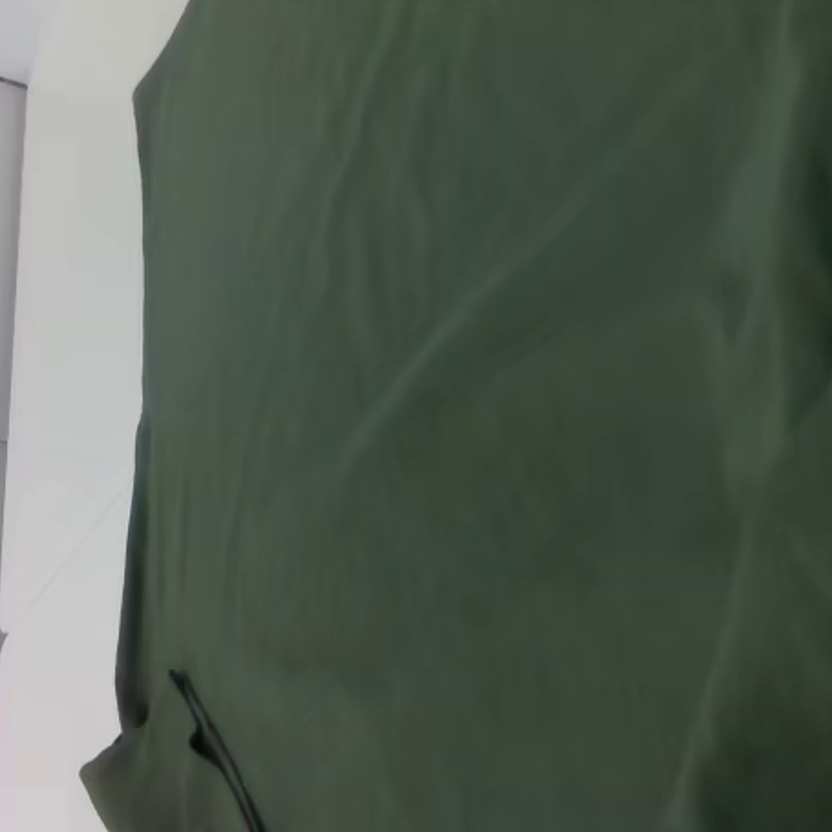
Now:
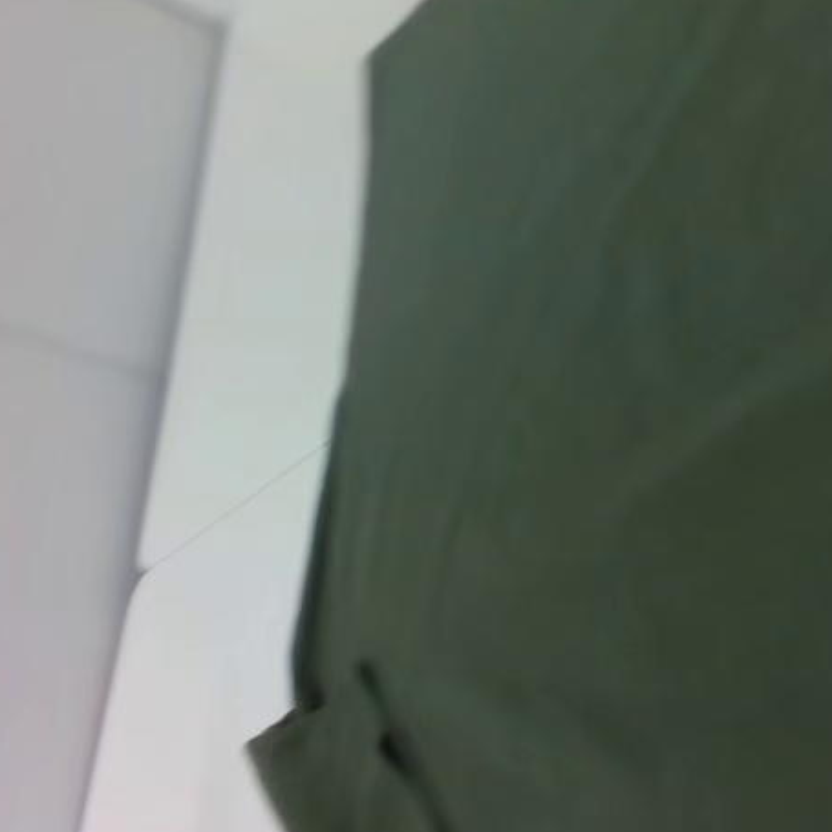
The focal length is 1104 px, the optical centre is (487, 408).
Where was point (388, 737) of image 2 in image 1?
[200, 731]
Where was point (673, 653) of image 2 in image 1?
[398, 591]
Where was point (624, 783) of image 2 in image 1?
[372, 717]
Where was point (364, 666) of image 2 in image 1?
[177, 675]
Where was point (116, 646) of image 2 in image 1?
out of view
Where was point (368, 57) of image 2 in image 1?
[138, 91]
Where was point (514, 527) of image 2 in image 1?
[280, 510]
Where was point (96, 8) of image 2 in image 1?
out of view
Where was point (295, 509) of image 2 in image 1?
[118, 539]
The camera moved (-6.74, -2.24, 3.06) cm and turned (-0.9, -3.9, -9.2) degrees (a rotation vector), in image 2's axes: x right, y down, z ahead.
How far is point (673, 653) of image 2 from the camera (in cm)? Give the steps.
Same point in image 1: (398, 591)
Lens distortion: small
With the camera's turn undone = (398, 591) rotated by (0.9, 3.9, 9.2) degrees = (447, 562)
Shift in x = 447 - 673 = -226 px
Pixels from centre = 447 - 487 = -40 px
Depth = (focal length × move right - pixels from centre × move ahead) / shift = (1104 × (-6.74) - (-40) × 3.06) / (-226) = (-7440.96 - (-122.4)) / (-226) = -7318.56 / (-226) = 32.4 cm
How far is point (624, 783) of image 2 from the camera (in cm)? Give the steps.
Same point in image 1: (372, 717)
Lens distortion: small
With the camera's turn undone = (372, 717) rotated by (0.9, 3.9, 9.2) degrees = (402, 680)
Shift in x = 402 - 624 = -222 px
Pixels from centre = 402 - 487 = -85 px
Depth = (focal length × move right - pixels from centre × move ahead) / shift = (1104 × (-6.74) - (-85) × 3.06) / (-222) = (-7440.96 - (-260.1)) / (-222) = -7180.86 / (-222) = 32.3 cm
